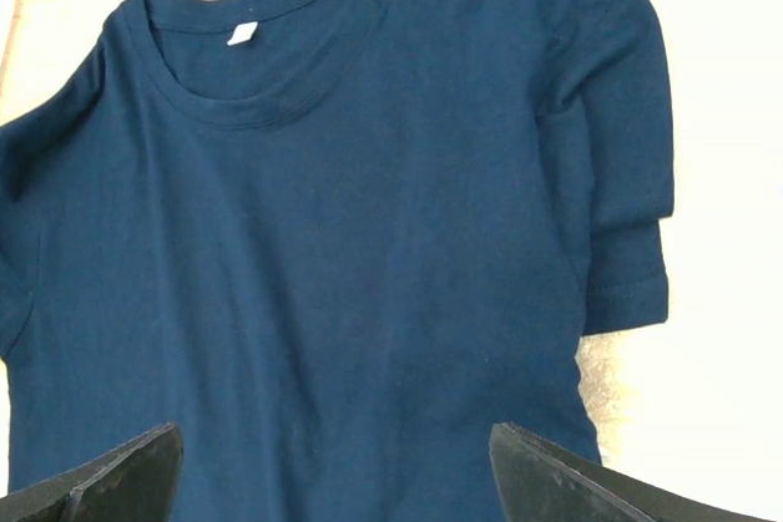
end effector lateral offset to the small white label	2.3 inches left
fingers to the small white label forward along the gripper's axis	11.5 inches
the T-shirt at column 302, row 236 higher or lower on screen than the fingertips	higher
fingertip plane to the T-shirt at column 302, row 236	7.1 inches
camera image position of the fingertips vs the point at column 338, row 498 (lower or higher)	higher
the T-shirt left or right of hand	left
